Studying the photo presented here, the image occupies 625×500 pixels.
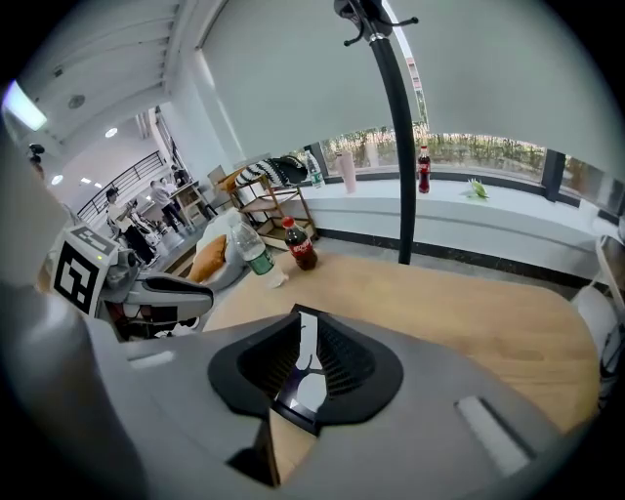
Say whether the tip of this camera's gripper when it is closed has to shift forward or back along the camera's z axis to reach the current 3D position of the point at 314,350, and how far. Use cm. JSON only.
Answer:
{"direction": "forward", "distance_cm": 12.7}

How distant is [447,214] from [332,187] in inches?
32.41

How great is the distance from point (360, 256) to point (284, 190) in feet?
3.085

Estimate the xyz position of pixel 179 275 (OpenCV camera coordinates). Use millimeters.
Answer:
(-1776, 423, 1561)

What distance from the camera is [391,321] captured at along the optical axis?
23.5cm

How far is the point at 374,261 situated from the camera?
36.0cm

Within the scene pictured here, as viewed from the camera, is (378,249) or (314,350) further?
(378,249)

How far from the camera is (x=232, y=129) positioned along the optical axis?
1.310 metres

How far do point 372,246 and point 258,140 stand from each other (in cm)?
145.0

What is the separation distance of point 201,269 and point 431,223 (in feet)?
5.243

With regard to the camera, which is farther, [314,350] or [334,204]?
[334,204]

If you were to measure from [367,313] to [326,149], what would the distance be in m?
1.287

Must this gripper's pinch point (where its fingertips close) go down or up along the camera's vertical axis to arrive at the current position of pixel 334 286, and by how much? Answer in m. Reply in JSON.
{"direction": "down", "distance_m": 0.048}

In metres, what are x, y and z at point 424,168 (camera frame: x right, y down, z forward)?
(0.546, -0.369, 0.569)

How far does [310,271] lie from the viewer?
0.408m

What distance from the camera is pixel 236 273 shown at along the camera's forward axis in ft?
4.044

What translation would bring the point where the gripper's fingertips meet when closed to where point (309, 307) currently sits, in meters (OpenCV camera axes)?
(0.001, 0.091, 0.215)

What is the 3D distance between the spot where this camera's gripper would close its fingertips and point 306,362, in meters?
0.192

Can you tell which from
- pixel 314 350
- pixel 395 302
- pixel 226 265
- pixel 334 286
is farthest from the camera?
pixel 226 265

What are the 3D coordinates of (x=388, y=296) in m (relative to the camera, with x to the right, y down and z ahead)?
(0.157, 0.108, 0.276)

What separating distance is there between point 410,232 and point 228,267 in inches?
50.06

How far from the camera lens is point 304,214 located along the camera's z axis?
126.1cm

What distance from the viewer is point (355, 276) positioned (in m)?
0.344

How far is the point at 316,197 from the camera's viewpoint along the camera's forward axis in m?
1.064

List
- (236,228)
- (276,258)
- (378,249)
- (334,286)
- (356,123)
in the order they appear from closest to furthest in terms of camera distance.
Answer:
(236,228)
(334,286)
(276,258)
(356,123)
(378,249)

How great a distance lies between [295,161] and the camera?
0.914 meters

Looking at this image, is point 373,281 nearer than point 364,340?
No
